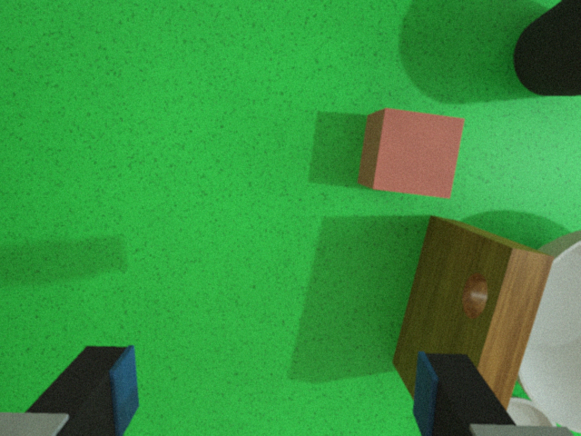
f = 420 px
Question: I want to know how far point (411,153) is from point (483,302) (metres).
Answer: 0.109

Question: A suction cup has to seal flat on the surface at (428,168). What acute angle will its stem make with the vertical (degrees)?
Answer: 0

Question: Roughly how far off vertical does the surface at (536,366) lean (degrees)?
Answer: 34

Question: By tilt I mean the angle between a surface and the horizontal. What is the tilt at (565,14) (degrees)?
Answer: 83

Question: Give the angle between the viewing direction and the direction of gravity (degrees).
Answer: 9

